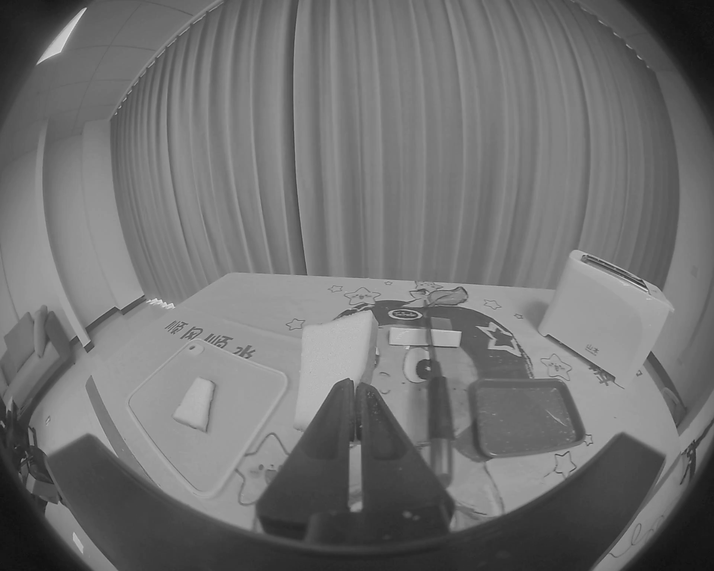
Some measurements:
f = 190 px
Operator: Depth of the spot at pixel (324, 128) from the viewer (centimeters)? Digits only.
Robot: 78.5
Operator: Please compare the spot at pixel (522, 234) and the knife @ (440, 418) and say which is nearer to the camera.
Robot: knife @ (440, 418)
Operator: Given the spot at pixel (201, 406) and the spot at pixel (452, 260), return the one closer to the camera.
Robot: spot at pixel (201, 406)
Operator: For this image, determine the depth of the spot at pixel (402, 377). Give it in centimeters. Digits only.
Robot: 25.2
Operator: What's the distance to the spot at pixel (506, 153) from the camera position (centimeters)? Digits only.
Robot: 63.0
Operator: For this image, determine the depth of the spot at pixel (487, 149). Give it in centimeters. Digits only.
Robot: 66.3
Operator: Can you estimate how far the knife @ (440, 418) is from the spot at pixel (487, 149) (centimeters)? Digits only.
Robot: 104.2
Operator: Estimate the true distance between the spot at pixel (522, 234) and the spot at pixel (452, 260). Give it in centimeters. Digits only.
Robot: 41.7
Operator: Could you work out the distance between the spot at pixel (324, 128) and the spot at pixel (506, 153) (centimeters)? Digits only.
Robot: 87.0
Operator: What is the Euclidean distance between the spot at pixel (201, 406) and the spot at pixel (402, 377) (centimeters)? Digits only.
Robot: 28.2
